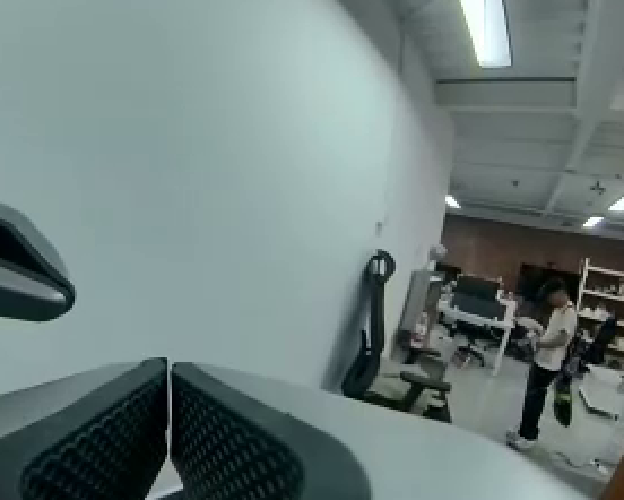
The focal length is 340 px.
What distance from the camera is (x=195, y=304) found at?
0.967 metres

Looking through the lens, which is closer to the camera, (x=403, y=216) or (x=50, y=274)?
(x=50, y=274)

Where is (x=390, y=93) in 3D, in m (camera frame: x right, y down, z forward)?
(0.481, -0.849, 1.899)

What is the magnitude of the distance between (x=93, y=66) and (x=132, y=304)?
58.4cm

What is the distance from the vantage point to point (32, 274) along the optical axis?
0.165 metres

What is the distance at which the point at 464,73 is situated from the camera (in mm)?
2566

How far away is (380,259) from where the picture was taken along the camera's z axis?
2013 mm

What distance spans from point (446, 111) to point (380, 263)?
1968 millimetres

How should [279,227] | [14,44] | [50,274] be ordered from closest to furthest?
[50,274], [14,44], [279,227]

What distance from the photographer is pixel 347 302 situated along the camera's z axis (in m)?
1.917

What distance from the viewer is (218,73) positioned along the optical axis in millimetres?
833

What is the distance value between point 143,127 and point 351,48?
3.767 feet

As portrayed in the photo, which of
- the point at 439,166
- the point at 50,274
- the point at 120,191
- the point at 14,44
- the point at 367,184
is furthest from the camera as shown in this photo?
the point at 439,166

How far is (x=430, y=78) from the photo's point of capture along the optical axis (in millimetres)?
2613

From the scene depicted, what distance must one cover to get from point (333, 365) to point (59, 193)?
5.742 ft

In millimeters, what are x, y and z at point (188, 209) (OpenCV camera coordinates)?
(-318, -104, 858)

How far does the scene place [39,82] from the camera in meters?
0.448

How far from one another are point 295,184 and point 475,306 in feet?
15.781

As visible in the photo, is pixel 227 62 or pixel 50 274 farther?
pixel 227 62

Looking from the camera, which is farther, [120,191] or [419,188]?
[419,188]

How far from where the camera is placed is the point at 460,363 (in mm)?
3446

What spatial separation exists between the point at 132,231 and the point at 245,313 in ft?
1.836

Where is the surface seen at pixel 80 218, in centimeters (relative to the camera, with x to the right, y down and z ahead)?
(-47.8, -5.5, 59.9)
